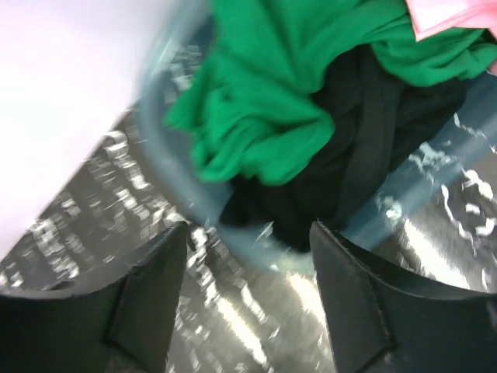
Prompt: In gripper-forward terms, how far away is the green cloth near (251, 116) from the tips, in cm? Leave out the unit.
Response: 11.5

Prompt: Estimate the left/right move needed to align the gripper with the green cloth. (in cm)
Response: 0.2 right

